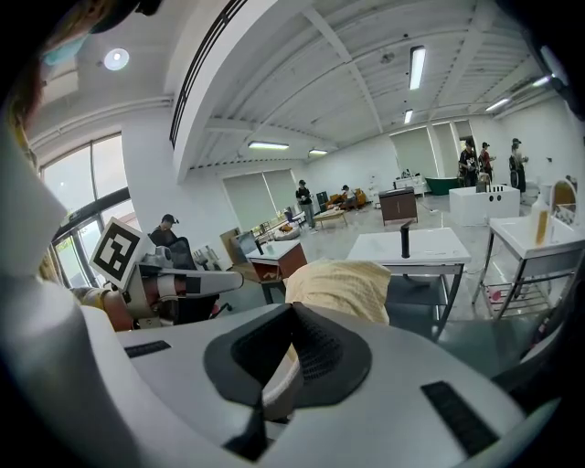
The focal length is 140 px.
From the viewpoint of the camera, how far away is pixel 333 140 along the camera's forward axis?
4.271 m

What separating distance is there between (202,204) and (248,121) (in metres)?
2.329

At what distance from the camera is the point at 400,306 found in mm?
879

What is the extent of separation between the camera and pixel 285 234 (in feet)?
14.338

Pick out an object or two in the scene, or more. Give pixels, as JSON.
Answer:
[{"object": "garment", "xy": [338, 287]}]

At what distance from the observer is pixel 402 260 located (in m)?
0.626

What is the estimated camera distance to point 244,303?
168.4 cm

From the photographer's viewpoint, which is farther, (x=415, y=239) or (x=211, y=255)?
(x=211, y=255)

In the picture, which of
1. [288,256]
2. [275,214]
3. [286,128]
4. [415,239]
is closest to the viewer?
[415,239]

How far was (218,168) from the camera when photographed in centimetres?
350.4

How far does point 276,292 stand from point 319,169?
521.6cm

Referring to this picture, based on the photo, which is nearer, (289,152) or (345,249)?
(345,249)

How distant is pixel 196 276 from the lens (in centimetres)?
14.0

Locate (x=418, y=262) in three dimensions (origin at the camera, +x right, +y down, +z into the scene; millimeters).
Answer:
(650, 146, 568)

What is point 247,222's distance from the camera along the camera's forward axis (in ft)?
13.987

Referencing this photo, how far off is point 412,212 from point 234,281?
3496 mm

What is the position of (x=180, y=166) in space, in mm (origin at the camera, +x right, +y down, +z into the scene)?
(-2225, -1345, 2118)

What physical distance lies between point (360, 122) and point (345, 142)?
1411 millimetres
